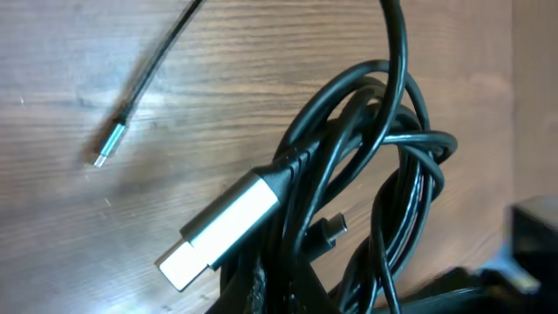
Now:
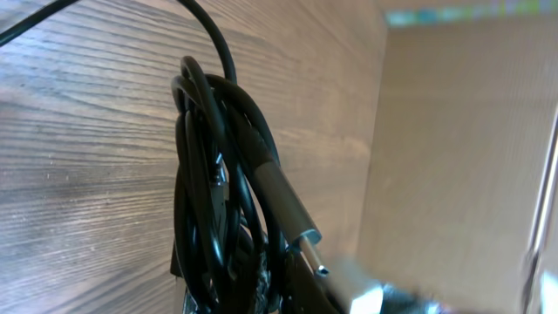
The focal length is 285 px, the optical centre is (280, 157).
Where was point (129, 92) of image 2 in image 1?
[220, 74]
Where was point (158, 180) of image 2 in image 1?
[265, 157]
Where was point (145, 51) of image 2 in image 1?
[225, 30]
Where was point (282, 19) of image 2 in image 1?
out of view
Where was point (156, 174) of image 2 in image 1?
[263, 151]
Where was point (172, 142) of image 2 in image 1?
[271, 116]
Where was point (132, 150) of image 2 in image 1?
[235, 131]
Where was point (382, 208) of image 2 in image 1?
[544, 155]
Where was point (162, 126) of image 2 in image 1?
[258, 102]
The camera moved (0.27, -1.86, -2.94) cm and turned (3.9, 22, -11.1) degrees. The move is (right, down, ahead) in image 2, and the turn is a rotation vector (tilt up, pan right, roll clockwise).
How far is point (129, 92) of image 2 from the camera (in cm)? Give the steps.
Match in image 1: (220, 74)
Lens distortion: small
Without the rotation = (220, 74) rotated by (-3.9, -22, 11.1) degrees = (112, 60)
Shift in y = 60 - 92 = -32 px
Pixels from centre = 60 - 157 = -97 px
Depth = (focal length * move down - pixels from centre * move ahead) / shift = (285 * (-1.86) - (-97) * (-2.94)) / (-32) = (-530.1 - 285.18) / (-32) = -815.28 / (-32) = 25.5 cm
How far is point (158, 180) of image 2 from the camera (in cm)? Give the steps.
Match in image 1: (265, 157)
Lens distortion: small
Without the rotation = (265, 157) rotated by (-3.9, -22, 11.1) degrees = (146, 163)
Shift in y = 163 - 180 = -17 px
Pixels from centre = 163 - 157 = 6 px
Depth = (focal length * move down - pixels from centre * move ahead) / shift = (285 * (-1.86) - 6 * (-2.94)) / (-17) = (-530.1 - (-17.64)) / (-17) = -512.46 / (-17) = 30.1 cm
